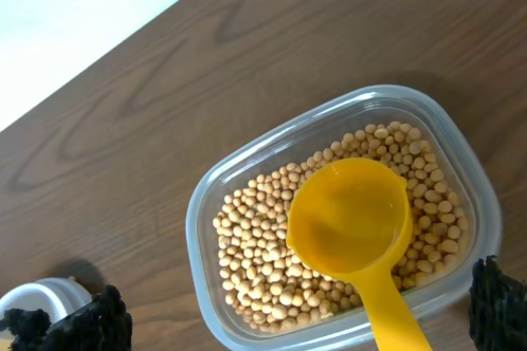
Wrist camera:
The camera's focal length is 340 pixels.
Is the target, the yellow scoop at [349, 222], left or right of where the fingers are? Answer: right
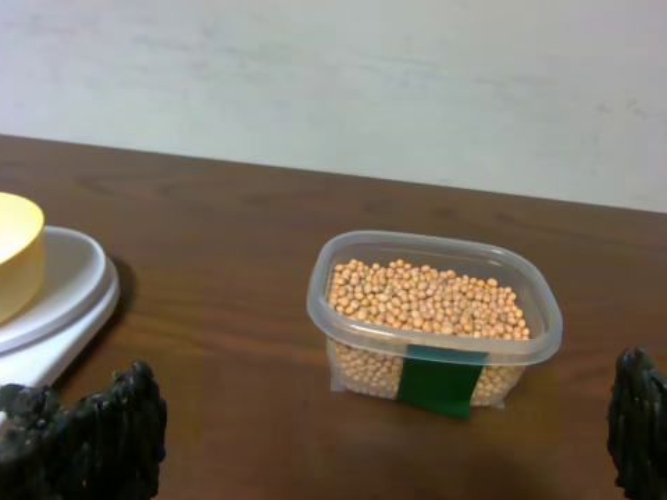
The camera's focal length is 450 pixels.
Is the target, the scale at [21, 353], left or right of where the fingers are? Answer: left
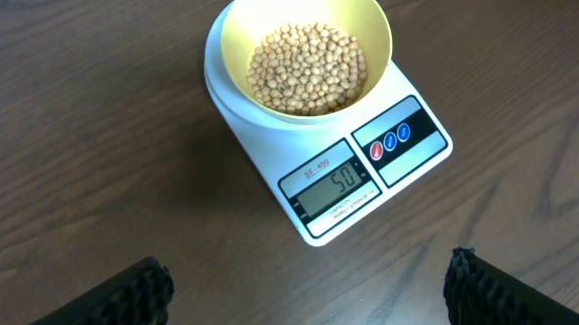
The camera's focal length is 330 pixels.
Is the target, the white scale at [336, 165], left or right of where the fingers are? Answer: right
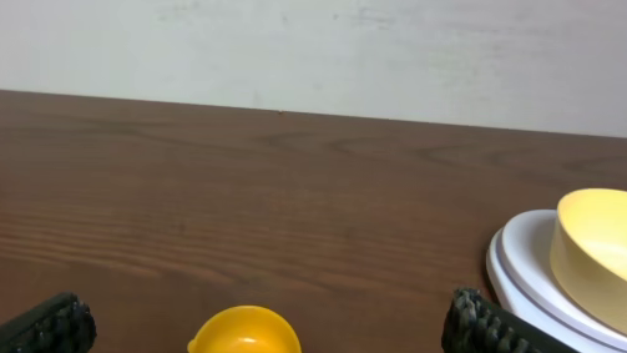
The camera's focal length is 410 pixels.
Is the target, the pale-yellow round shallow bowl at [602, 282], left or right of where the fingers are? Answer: right
